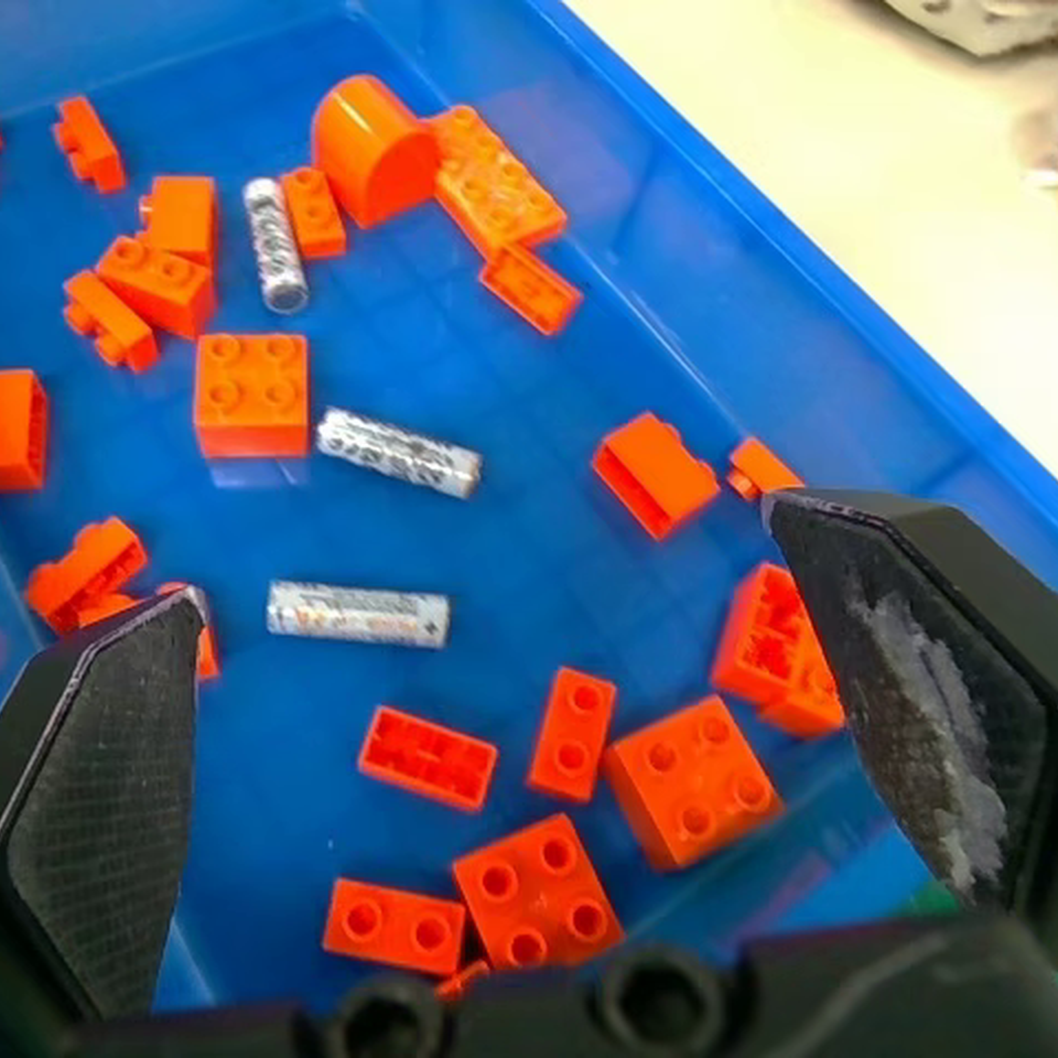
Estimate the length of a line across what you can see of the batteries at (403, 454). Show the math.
Actual size ≈ 4.4 cm
Edge pixels: (318, 427), (478, 478)
Size in the image = √((478 − 318)² + (478 − 427)²) = 168 px
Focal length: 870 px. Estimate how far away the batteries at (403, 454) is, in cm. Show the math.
Distance from the camera = focal length × actual size ÷ size in the image = 870 × 4.4 ÷ 168 = 22.8 cm
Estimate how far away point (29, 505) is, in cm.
21.8
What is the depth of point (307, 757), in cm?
19.9
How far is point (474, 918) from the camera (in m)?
0.182
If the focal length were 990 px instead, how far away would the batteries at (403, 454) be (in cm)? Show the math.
Distance from the camera = focal length × actual size ÷ size in the image = 990 × 4.4 ÷ 168 = 25.9 cm
